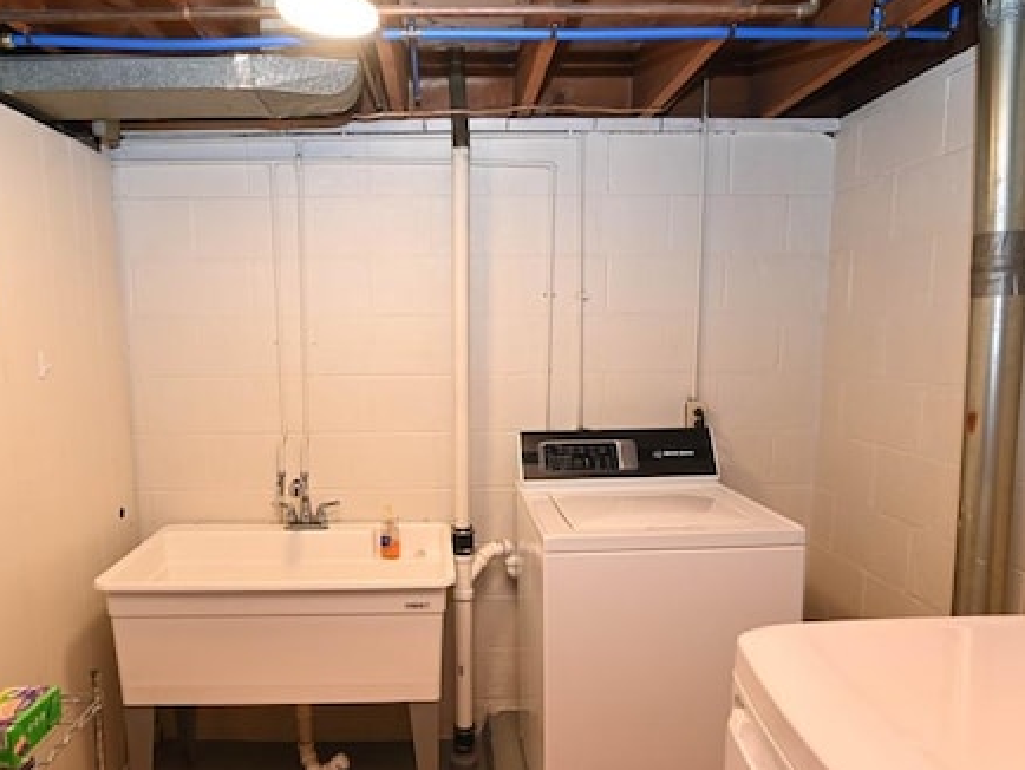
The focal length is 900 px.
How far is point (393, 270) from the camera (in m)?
2.356
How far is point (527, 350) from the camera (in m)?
2.394
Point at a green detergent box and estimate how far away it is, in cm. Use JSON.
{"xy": [5, 728], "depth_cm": 137.6}
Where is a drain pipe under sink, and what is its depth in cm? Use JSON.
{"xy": [320, 768], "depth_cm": 224.6}
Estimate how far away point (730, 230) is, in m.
2.353
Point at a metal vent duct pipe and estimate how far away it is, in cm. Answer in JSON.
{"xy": [1000, 284], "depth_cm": 162.2}
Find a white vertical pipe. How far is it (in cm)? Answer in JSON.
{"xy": [464, 452], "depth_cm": 233.4}
